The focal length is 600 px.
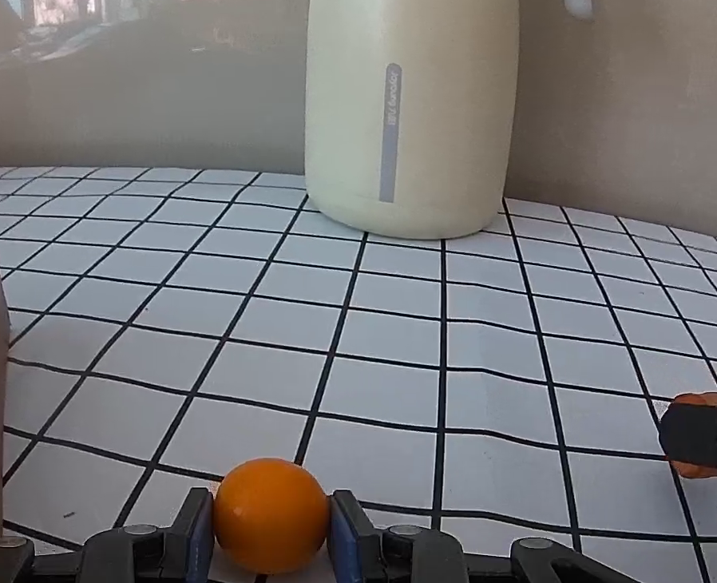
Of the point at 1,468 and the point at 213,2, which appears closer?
the point at 1,468

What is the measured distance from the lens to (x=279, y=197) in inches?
16.01

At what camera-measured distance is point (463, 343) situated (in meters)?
0.26

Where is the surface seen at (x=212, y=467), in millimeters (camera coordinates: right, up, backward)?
(-47, -57, -184)

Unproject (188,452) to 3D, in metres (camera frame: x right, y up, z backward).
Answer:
(-0.057, -0.054, -0.189)

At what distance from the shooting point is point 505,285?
316 mm

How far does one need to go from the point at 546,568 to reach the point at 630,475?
132 mm

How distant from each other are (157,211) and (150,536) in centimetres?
31.1

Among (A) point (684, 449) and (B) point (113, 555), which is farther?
(A) point (684, 449)

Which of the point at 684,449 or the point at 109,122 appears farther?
the point at 109,122

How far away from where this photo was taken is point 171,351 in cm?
24.0

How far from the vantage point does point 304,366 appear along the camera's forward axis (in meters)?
0.24

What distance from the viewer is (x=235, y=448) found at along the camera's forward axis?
0.19m

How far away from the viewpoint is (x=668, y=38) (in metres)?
0.40

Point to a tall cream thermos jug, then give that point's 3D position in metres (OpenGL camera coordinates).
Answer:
(404, 49), at (0.028, 0.131, -0.305)

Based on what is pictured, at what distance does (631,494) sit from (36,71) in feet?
1.83

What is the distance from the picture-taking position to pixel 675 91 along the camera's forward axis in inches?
16.27

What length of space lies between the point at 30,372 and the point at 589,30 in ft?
1.43
